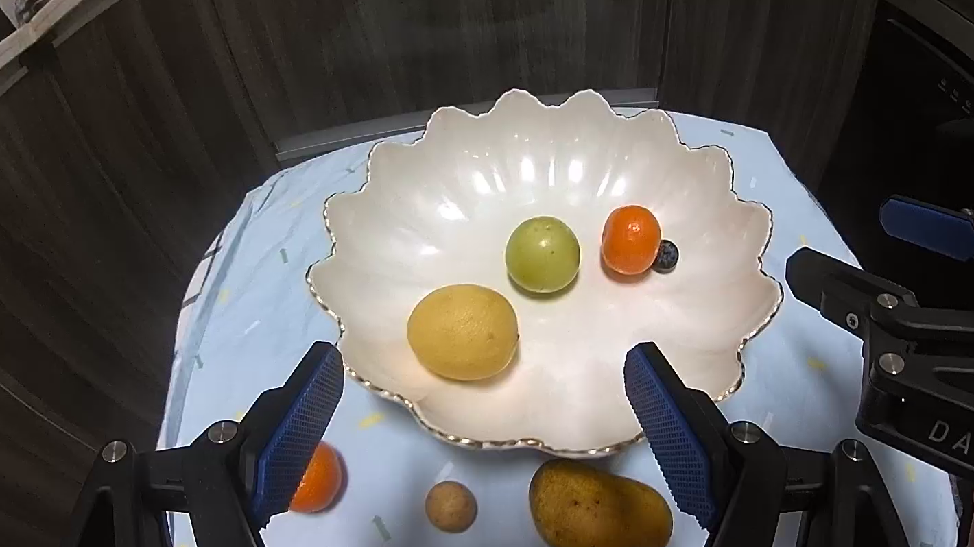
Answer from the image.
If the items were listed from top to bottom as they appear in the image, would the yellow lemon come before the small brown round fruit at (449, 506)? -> Yes
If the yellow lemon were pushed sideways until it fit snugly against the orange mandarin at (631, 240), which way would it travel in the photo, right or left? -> Right
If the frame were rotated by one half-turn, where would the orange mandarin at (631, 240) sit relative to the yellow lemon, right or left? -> Left
